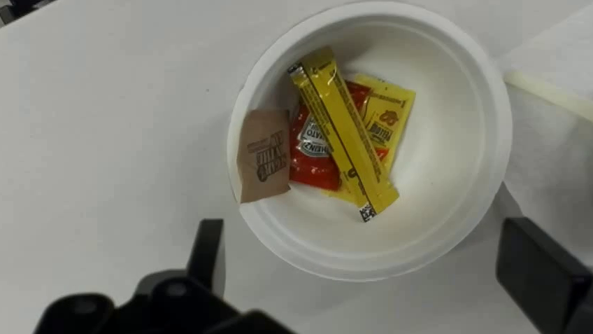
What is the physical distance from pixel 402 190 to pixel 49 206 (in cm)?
22.6

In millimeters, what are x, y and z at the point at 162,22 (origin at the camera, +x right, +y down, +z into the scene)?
(-79, -85, 299)

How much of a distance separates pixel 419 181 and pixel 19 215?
0.256m

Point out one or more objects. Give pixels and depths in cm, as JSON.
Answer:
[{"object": "bowl", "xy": [449, 145], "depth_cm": 31.6}, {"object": "brown packet", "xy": [263, 157], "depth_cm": 27.9}]

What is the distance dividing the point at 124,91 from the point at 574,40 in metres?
0.280

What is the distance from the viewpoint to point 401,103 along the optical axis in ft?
1.043

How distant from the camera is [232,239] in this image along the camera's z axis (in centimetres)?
34.1

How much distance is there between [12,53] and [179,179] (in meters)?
0.123

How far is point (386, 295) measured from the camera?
36.7cm

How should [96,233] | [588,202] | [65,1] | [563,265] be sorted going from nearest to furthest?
1. [563,265]
2. [65,1]
3. [96,233]
4. [588,202]

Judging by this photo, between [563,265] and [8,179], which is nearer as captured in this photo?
[563,265]

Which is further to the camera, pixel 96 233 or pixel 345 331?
pixel 345 331

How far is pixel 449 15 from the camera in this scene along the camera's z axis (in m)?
0.317

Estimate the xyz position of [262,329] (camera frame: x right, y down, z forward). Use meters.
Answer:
(-0.006, 0.030, 0.093)

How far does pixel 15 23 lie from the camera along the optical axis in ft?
0.954

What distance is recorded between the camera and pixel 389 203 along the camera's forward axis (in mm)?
325

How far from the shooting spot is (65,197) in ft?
1.051

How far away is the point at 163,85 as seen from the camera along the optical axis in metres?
0.309
